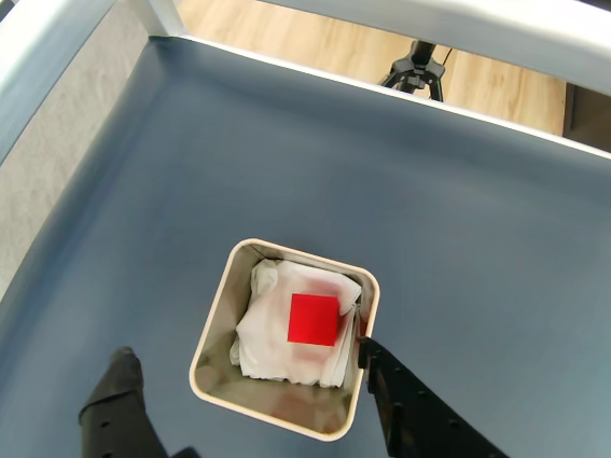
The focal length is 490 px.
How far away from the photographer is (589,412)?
194mm

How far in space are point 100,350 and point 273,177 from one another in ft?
0.419

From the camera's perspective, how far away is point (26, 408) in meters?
0.205

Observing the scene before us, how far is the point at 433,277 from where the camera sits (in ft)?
0.756

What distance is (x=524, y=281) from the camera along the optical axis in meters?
0.224

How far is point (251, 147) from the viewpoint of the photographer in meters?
0.265

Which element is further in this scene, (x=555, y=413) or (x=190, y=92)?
(x=190, y=92)

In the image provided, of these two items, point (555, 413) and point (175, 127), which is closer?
point (555, 413)

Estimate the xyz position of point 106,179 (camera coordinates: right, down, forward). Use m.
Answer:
(-0.115, -0.028, 0.264)

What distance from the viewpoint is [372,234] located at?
24.2 centimetres

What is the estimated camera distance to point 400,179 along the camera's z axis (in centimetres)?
25.1

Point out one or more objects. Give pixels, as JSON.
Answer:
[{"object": "tripod", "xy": [415, 65]}, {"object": "box", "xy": [217, 336]}, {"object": "red cube", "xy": [313, 320]}]

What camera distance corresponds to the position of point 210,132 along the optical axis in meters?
0.271

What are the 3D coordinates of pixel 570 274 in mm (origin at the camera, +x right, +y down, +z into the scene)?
(136, 24, 222)

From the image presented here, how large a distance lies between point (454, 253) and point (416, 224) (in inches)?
0.95

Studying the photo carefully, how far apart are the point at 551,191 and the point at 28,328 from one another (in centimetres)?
29.0

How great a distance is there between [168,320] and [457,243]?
0.486 feet
